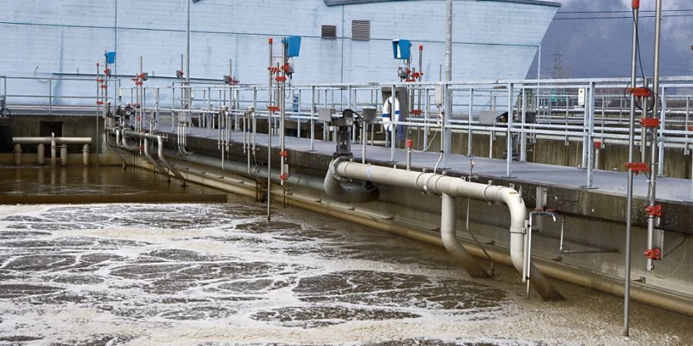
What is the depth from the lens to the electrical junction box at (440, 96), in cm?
1306.2
